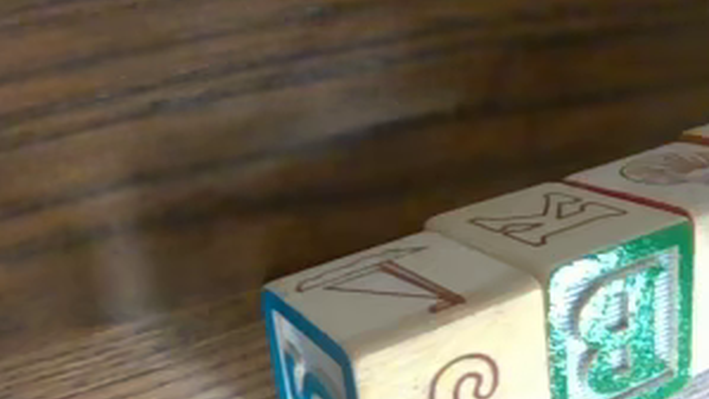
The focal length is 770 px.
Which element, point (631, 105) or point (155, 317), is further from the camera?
point (631, 105)

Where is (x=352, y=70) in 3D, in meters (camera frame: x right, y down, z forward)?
(-0.001, -0.020, 0.120)

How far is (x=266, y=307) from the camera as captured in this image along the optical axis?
117mm

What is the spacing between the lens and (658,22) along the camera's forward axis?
0.491 ft

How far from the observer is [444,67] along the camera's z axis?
5.06 inches

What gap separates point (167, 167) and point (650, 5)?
9.7 cm

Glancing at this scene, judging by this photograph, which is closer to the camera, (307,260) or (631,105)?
(307,260)

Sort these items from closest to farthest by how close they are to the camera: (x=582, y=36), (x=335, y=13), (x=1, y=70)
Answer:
(x=1, y=70) < (x=335, y=13) < (x=582, y=36)

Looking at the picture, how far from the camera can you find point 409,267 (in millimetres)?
115

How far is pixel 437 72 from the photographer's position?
0.420ft

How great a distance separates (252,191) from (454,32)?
43 millimetres

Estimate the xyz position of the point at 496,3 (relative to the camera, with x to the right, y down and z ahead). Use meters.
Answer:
(0.024, -0.033, 0.131)

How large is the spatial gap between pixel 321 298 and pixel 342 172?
0.076 ft

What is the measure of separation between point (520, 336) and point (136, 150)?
5.9 centimetres

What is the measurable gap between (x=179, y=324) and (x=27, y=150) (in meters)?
0.03

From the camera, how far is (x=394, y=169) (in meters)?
0.13

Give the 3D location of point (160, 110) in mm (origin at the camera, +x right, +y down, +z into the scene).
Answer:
(-27, -12, 107)

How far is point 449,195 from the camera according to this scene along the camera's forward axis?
0.13 metres

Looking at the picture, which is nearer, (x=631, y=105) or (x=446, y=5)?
(x=446, y=5)

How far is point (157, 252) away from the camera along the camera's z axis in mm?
111

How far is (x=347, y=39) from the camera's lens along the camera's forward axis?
11.9 centimetres

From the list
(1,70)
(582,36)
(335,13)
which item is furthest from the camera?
(582,36)
